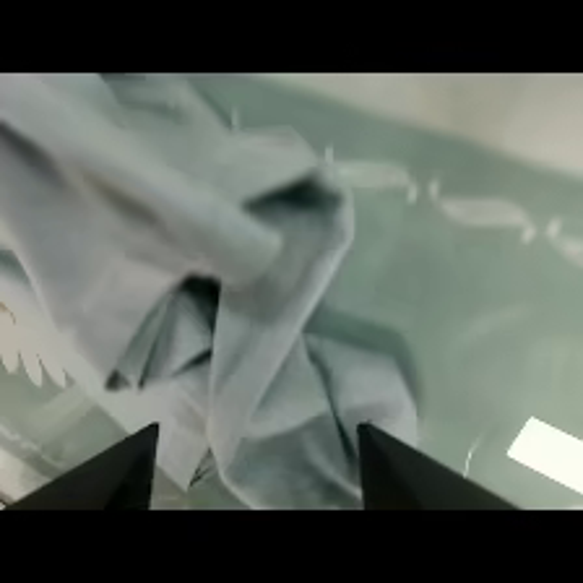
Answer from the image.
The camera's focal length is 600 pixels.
Please report the distance between the lens and point (173, 147). (in inches) Roughly is fine. Answer in JSON. Answer: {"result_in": 9}
Please report the distance between the lens and point (417, 467). (in inches) Roughly is fine. Answer in JSON. Answer: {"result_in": 6}
Please report the distance between the lens and point (581, 316). (in inches) Roughly is fine. Answer in JSON. Answer: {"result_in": 8}
Please report the distance between the lens and point (524, 308). (in inches) Roughly is fine. Answer in JSON. Answer: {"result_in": 8}
